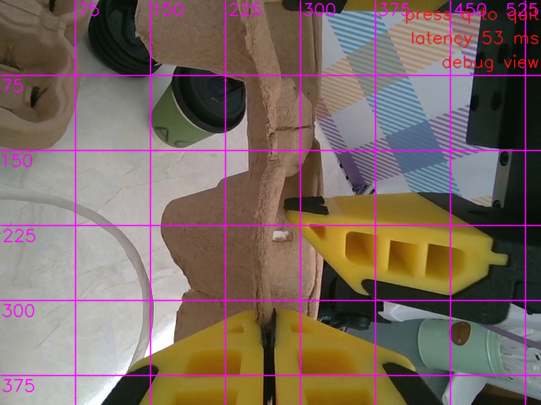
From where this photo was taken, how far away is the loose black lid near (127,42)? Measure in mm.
378

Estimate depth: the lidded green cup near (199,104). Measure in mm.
337

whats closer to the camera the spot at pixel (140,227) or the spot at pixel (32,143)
spot at pixel (32,143)

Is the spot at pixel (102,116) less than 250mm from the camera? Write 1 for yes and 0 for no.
0

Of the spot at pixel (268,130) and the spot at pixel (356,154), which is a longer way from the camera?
spot at pixel (356,154)

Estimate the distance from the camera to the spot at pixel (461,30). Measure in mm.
511

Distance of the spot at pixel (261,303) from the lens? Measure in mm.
82

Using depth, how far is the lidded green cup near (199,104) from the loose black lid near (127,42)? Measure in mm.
131

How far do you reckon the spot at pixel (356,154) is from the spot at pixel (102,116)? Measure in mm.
519

